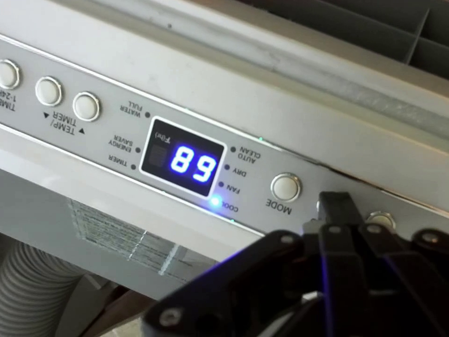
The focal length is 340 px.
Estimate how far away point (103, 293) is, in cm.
115.9
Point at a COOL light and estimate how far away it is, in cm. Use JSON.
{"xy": [214, 201], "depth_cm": 18.5}
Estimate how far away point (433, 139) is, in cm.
17.0
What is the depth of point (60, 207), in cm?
25.1
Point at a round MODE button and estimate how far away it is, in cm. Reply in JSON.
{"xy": [286, 187], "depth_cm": 17.6}
